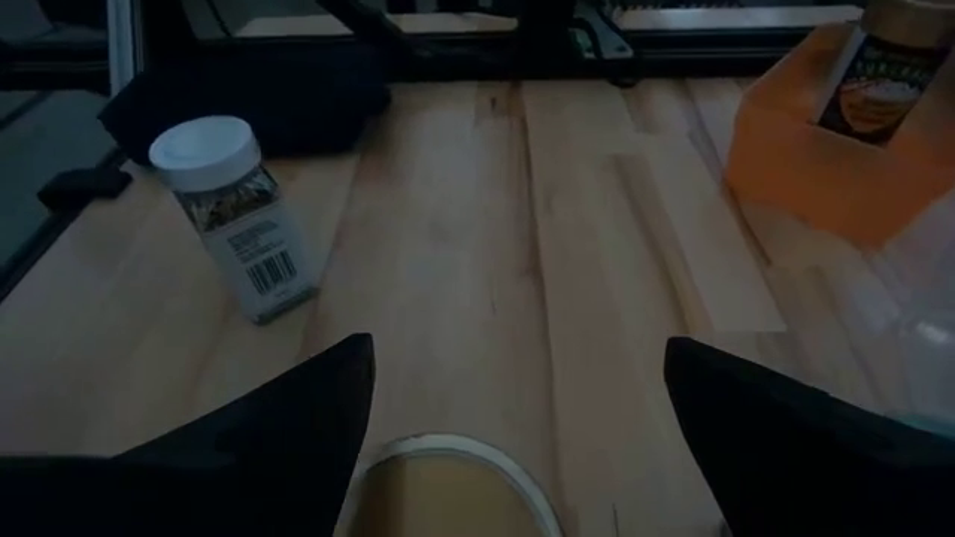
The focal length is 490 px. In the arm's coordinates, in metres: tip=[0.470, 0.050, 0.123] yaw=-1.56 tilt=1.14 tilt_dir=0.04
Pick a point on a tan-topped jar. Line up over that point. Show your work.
Tan-topped jar: at (446, 485)
Going straight down, the gripper lands at: (521, 536)
Offset right in the image ≈ -0.019 m
Offset up in the image ≈ -0.021 m, ignoring height (the point only appears above the landing spot because of the viewpoint)
Image right, in the arm's axes = (cos(yaw), sin(yaw)) = (cos(-1.56), sin(-1.56)) = (0.011, -1.000)
Image up, in the arm's axes = (-sin(yaw), cos(yaw)) = (1.000, 0.011)
Move = offset right * image right + offset up * image up = -0.019 * (0.011, -1.000) + (-0.021) * (1.000, 0.011) = (-0.021, 0.019) m
Target = tip + move = (0.470, 0.050) + (-0.021, 0.019) = (0.449, 0.069) m
Length of the move = sqrt((-0.021)^2 + 0.019^2) = 0.028 m
Lined up to begin with (within 0.02 m)? 0.028 >= 0.02, so no
